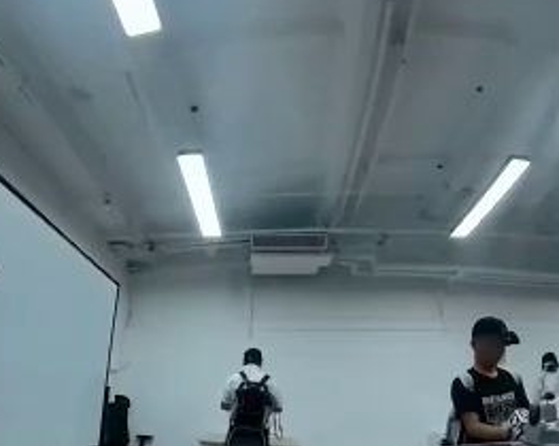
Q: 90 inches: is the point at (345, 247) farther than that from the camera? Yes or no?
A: yes
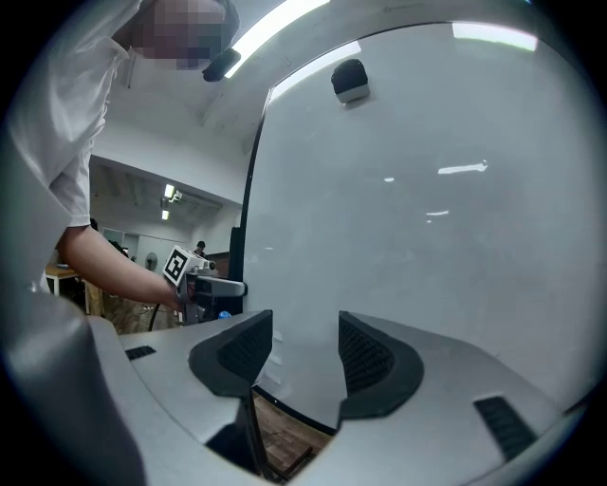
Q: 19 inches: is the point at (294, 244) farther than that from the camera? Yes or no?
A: no
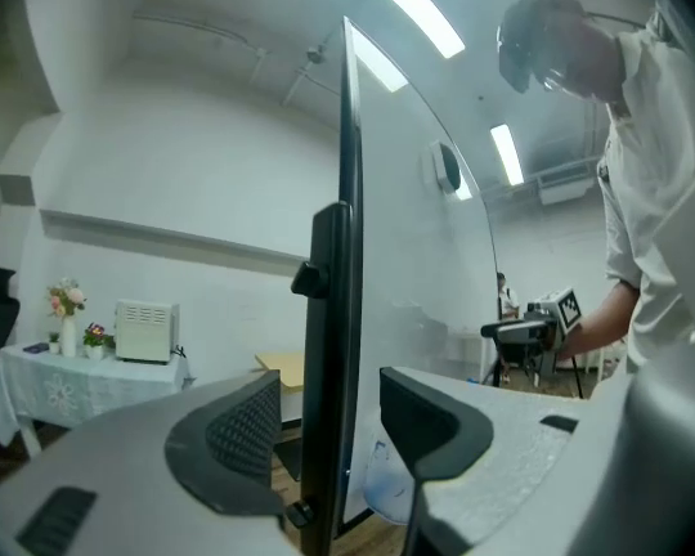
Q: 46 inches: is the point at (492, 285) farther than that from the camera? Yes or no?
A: no
